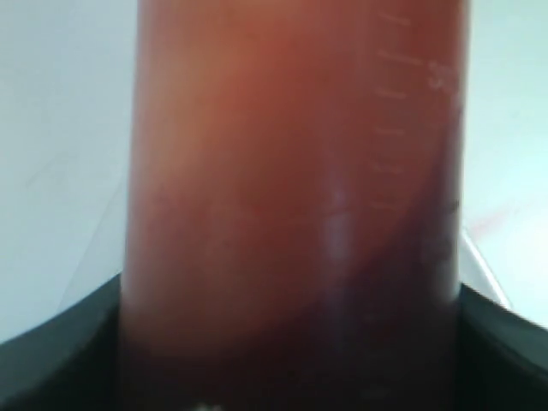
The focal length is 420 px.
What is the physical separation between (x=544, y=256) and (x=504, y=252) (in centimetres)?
2.4

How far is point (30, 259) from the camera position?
17.07 inches

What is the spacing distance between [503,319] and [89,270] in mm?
475

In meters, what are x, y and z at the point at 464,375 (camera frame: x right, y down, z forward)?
(0.040, 0.040, 0.089)

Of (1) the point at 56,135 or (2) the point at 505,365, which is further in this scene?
(1) the point at 56,135

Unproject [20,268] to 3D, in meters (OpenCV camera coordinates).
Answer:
(-0.253, 0.082, 0.429)

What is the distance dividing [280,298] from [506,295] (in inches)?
10.16

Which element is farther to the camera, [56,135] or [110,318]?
[56,135]

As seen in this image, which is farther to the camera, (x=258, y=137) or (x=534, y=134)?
(x=534, y=134)

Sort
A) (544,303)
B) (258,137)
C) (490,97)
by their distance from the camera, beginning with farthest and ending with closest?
(490,97), (544,303), (258,137)

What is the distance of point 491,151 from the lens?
1.224 feet

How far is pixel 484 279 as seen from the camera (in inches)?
11.40

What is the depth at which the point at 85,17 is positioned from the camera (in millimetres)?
435

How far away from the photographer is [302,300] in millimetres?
70

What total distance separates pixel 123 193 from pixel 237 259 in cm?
45.8

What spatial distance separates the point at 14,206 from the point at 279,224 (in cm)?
42.9

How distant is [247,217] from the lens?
2.77 inches

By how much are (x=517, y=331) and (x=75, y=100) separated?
0.455 meters

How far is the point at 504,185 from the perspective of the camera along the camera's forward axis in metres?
0.340

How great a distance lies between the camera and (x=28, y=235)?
16.88 inches

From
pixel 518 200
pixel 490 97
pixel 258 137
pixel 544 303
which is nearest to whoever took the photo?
pixel 258 137

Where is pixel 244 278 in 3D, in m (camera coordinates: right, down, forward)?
(-0.005, 0.015, 0.070)

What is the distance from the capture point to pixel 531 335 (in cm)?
8.1
